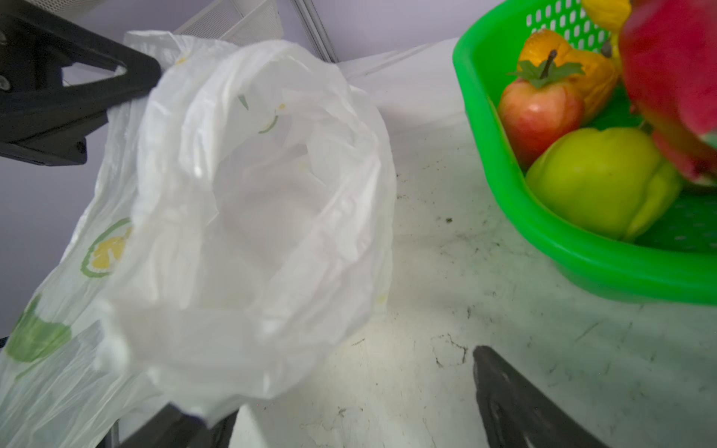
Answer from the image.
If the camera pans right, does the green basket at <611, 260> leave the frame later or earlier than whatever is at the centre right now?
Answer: later
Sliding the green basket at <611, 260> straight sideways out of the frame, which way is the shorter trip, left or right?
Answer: right
